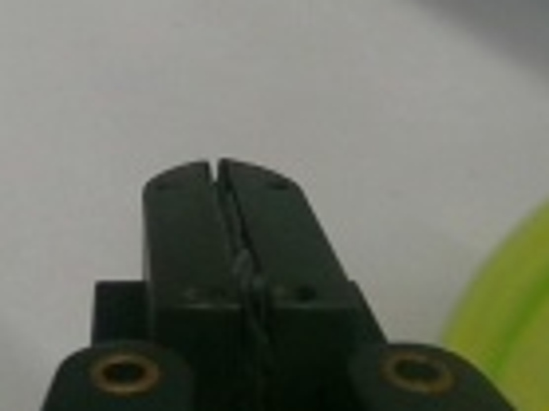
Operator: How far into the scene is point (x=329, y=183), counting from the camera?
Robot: Roughly 18.7 centimeters from the viewpoint.
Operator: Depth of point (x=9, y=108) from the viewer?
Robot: I'd estimate 18.7 centimeters.
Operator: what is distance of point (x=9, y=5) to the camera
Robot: Its depth is about 20.1 centimeters.
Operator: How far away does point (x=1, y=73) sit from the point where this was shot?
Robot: Depth: 19.2 centimeters.
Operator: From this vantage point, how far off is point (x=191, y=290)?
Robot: Depth: 8.2 centimeters.
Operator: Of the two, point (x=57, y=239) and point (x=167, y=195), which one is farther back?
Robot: That's point (x=57, y=239).
